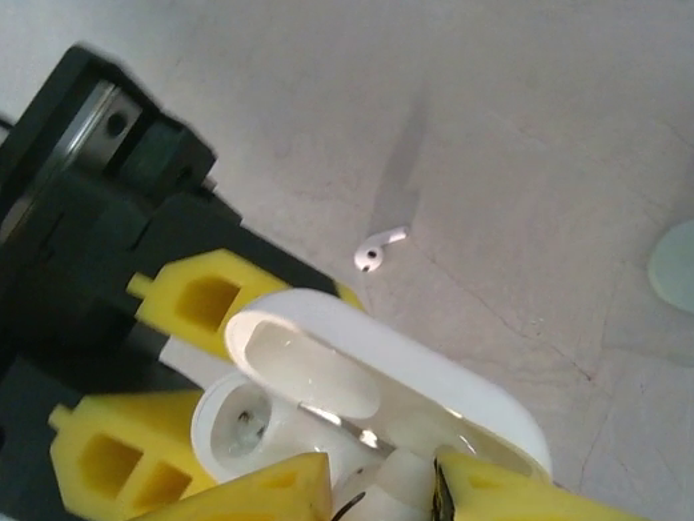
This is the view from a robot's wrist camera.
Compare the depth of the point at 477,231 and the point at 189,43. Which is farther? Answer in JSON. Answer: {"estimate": "point at 189,43"}
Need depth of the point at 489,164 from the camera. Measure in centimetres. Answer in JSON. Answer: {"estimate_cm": 27.1}
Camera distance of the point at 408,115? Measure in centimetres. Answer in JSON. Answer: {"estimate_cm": 29.0}
